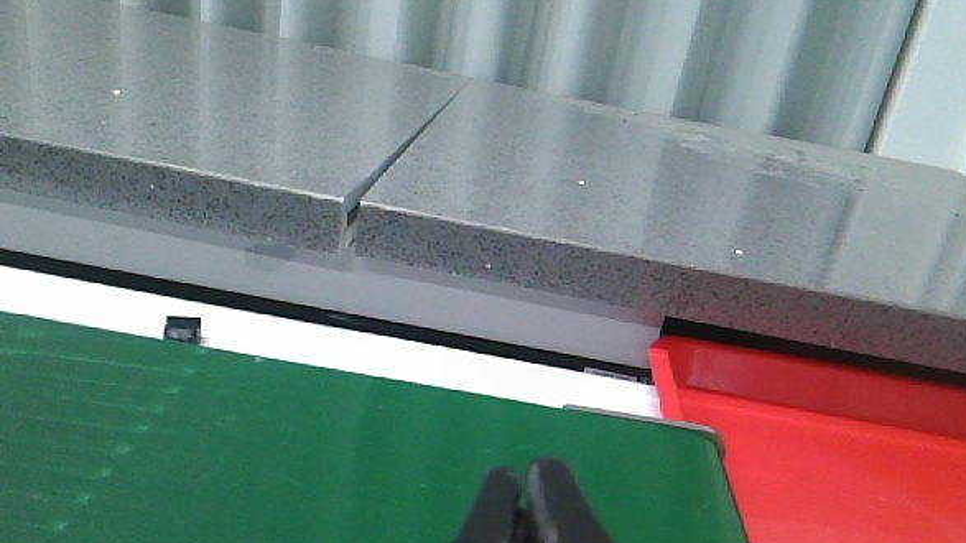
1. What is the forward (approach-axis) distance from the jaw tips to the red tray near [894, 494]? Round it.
Approx. 0.33 m
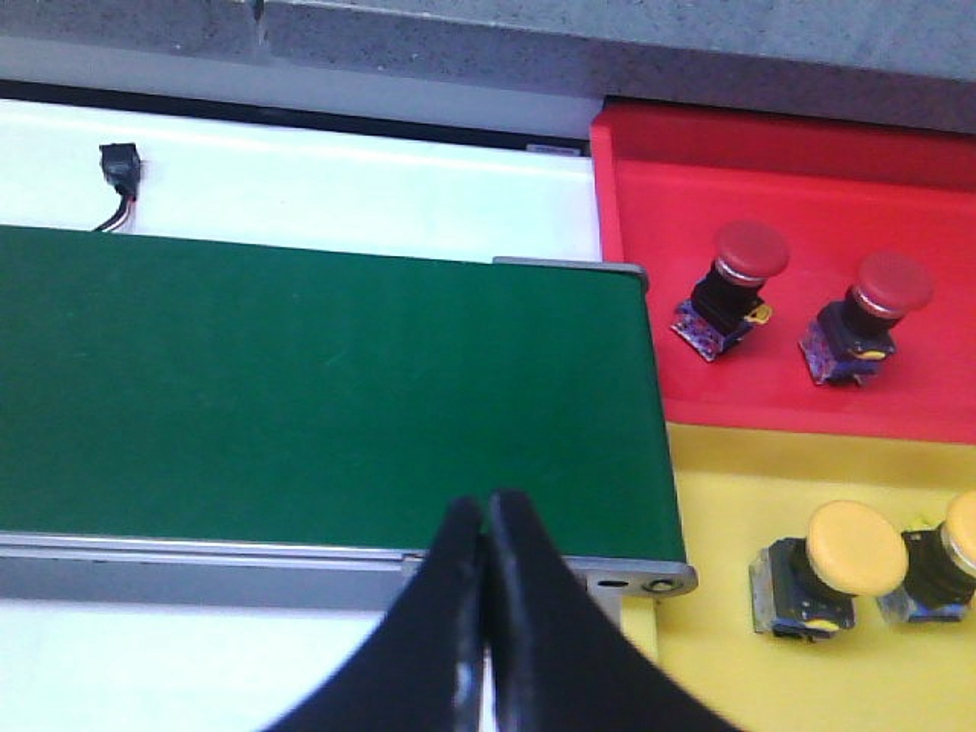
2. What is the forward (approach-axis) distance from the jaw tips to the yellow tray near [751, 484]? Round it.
Approx. 0.24 m
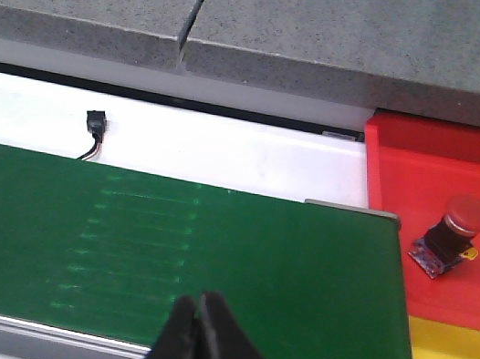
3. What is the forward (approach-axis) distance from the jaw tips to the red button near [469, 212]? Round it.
Approx. 0.25 m
